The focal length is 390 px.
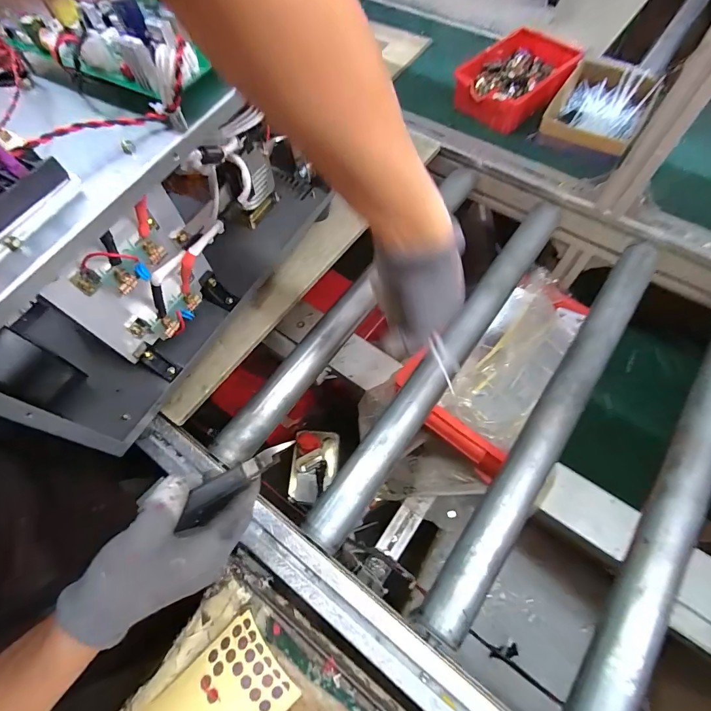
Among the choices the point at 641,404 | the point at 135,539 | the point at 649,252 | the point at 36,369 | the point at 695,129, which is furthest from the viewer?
the point at 641,404

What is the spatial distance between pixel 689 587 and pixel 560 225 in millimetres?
590

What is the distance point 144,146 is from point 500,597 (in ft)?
3.415

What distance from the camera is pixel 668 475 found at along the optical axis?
1.414 feet

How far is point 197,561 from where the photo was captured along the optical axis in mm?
277

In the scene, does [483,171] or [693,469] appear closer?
[693,469]

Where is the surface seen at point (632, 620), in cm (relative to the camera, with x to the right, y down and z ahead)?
(26.4, 25.2, 36.7)

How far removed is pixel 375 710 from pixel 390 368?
1.590 feet

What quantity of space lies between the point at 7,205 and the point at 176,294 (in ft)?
0.520

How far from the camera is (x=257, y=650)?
331 millimetres

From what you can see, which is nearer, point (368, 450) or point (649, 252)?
point (368, 450)

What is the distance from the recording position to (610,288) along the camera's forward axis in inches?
21.55

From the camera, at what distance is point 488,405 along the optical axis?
629 mm

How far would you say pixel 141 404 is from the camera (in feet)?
1.432

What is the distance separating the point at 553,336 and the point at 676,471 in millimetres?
328

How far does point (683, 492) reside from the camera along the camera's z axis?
16.13 inches

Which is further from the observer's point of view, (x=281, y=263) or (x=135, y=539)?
(x=281, y=263)

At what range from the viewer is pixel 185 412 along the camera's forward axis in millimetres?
469

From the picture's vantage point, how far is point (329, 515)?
427 millimetres

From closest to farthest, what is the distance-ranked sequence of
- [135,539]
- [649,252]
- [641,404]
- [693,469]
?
[135,539]
[693,469]
[649,252]
[641,404]

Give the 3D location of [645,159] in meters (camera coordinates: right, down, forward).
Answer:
(0.373, -0.253, 0.499)

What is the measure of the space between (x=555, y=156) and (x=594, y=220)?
5.40 inches

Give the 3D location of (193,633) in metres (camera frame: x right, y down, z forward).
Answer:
(-0.148, 0.254, 0.352)
